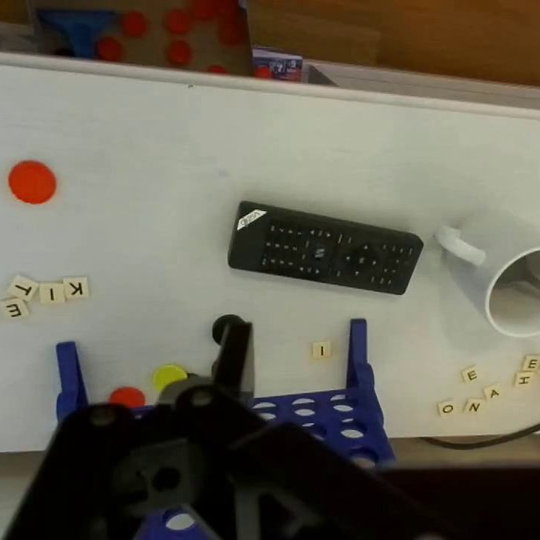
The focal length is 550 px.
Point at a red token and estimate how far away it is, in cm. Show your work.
Location: (31, 181)
Edges: (8, 182), (55, 182)
Size in pixels = 55 - 8 = 47 px
True size ≈ 3.4 cm
Distance = focal length · true size / size in pixels = 550 · 3.4 / 47 = 39.8 cm
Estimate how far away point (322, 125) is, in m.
0.430
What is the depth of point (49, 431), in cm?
53.5
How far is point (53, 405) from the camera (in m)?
0.520
